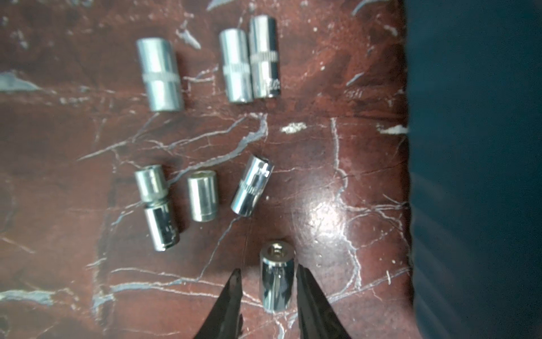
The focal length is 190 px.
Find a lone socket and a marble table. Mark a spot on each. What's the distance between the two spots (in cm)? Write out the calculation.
Lone socket: at (277, 282), depth: about 8.7 cm
Marble table: at (323, 176), depth: about 9.5 cm
Difference across the image: about 5.1 cm
Depth difference = 9.5 - 8.7 = 0.8 cm
Straight-line distance = sqrt(difference across the image^2 + depth difference^2) = sqrt(5.1^2 + 0.8^2) = 5.2 cm
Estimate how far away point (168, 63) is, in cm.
7.2
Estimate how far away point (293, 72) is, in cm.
8.3
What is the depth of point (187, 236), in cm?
9.9
